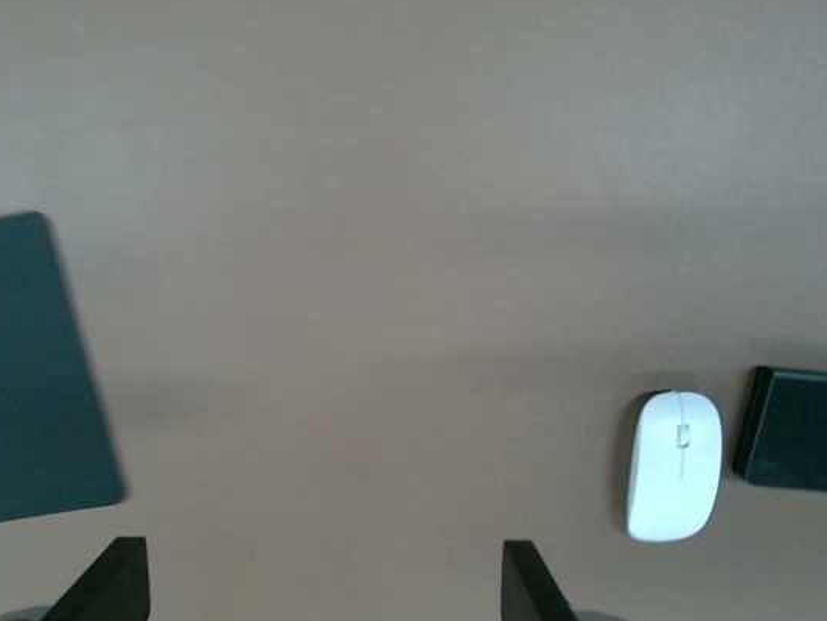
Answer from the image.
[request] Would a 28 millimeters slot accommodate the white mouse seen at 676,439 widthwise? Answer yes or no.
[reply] No
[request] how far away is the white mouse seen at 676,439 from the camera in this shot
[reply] ~400 millimeters
